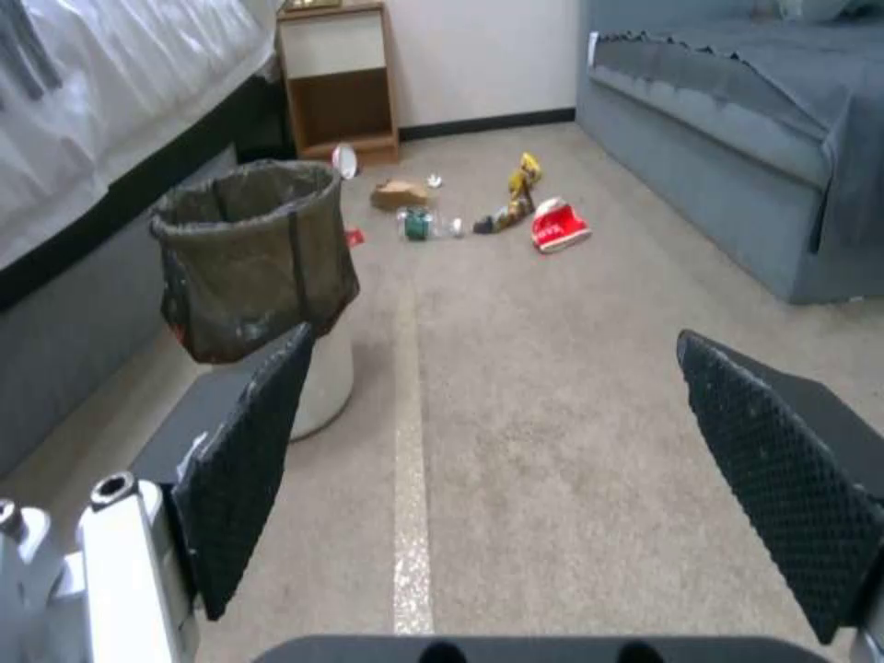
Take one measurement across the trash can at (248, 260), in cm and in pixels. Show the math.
Real span ≈ 22.2 cm
Opposite edges: (163, 275), (346, 244)
Apparent span = √((346 − 163)² + (275 − 244)²) = 186 px
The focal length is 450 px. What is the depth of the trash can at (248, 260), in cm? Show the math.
Depth = focal length × real span ÷ apparent span = 450 × 22.2 ÷ 186 = 53.7 cm
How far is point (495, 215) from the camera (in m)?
1.13
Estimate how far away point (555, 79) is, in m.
1.89
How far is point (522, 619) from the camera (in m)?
0.41
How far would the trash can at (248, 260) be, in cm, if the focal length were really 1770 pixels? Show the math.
Depth = focal length × real span ÷ apparent span = 1770 × 22.2 ÷ 186 = 211.3 cm
